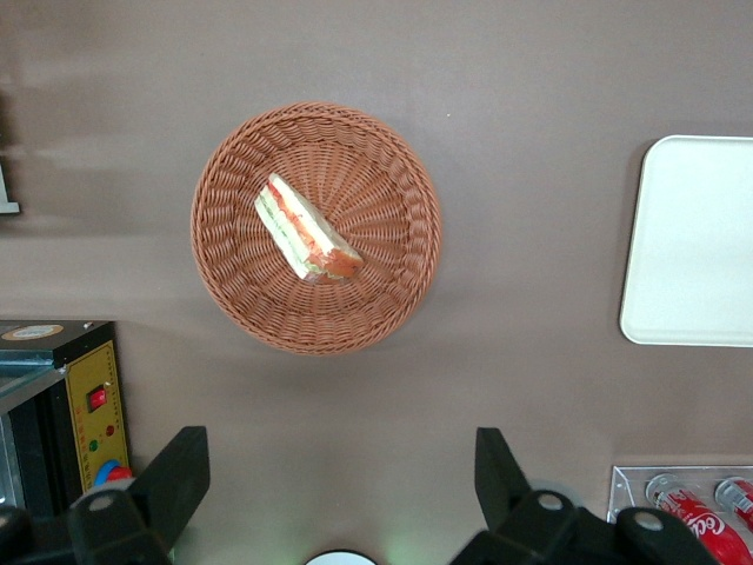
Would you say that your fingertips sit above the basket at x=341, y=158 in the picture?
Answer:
No
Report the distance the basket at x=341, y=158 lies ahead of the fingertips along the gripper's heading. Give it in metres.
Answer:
0.415 m
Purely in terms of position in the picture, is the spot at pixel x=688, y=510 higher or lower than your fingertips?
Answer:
Lower
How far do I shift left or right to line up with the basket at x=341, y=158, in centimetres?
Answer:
Left by 3.1 cm
